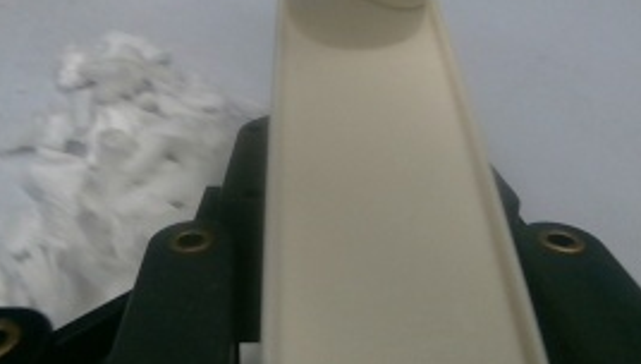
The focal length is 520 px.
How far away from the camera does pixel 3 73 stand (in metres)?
0.192

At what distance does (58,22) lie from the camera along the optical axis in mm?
213

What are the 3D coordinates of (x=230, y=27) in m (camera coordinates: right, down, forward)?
(-0.039, -0.067, 0.221)

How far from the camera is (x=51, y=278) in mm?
144

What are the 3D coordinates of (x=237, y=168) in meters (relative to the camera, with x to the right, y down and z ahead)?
(-0.015, -0.002, 0.091)

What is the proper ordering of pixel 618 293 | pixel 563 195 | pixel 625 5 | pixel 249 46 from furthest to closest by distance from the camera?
pixel 625 5, pixel 249 46, pixel 563 195, pixel 618 293

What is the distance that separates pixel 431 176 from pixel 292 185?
0.022 metres

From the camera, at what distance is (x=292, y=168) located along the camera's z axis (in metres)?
0.083

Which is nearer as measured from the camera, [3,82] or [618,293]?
[618,293]

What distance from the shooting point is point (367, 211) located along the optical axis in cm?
7.8

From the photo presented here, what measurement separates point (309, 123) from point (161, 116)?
4.39 inches

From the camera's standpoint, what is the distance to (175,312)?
61 mm

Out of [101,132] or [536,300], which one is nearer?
[536,300]

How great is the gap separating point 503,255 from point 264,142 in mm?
48

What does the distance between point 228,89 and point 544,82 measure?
0.427 ft

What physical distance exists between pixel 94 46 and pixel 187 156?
0.242ft

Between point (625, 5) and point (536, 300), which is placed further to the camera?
point (625, 5)

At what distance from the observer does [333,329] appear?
6.7 cm

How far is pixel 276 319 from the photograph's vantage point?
0.223ft

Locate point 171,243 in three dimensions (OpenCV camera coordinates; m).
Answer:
(-0.021, 0.009, 0.074)

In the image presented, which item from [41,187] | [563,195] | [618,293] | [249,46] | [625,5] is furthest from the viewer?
[625,5]

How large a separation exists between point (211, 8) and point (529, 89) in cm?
14.2

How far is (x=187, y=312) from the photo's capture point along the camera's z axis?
62 millimetres
